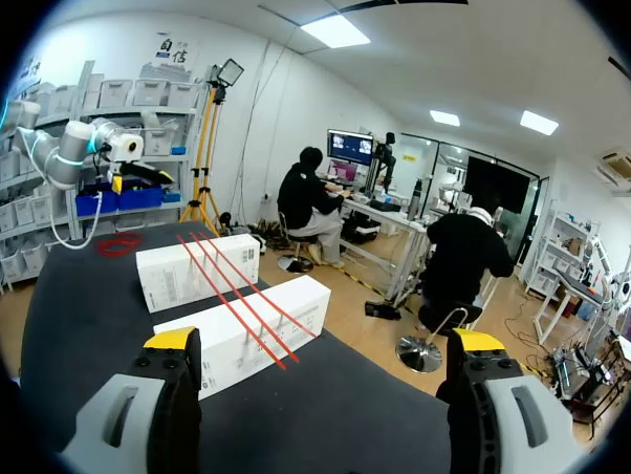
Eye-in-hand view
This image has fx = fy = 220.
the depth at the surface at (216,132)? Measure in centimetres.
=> About 195.1 centimetres.
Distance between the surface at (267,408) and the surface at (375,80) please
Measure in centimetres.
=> About 401.2 centimetres.
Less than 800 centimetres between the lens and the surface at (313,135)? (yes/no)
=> Yes.
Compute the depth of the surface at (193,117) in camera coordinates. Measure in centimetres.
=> About 170.0 centimetres.
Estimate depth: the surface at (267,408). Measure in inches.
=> About 9.3 inches.
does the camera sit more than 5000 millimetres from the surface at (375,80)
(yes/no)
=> No.
